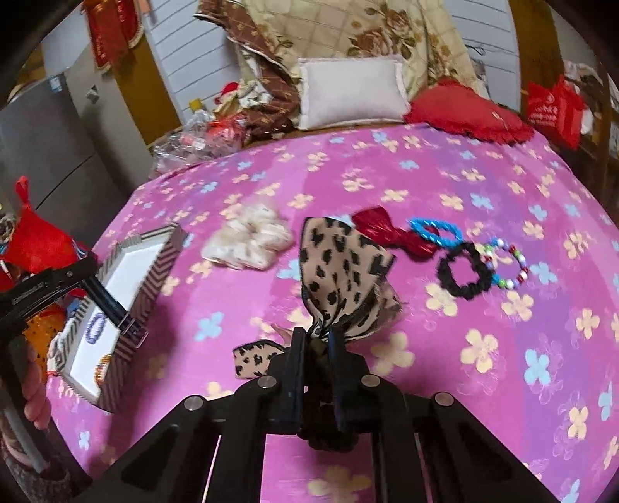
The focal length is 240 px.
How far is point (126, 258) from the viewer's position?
0.419 metres

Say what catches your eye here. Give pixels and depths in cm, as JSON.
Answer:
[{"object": "pink cloth", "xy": [503, 348], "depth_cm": 15.7}, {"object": "leopard scrunchie", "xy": [341, 271], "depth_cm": 11.8}]

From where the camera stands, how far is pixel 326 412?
10.3 centimetres

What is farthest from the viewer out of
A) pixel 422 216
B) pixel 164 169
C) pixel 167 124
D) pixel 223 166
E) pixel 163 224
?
pixel 167 124

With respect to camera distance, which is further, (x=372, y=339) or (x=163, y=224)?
(x=163, y=224)

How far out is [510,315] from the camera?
173 millimetres

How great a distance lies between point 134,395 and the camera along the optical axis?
20.7 cm

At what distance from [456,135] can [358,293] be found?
0.609 metres

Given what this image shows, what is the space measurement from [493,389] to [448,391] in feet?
0.146

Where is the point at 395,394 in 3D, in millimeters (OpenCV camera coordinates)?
(27, 38, 66)

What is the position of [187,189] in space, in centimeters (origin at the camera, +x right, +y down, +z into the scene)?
(-35.4, -24.2, 57.9)

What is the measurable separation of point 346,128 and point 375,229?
638 mm

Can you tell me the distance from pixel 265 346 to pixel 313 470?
11.0cm

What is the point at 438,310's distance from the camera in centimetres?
20.2

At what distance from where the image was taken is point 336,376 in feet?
0.258

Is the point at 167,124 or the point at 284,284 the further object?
the point at 167,124

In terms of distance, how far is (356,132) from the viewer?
541mm

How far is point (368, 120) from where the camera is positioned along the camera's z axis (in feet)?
2.242
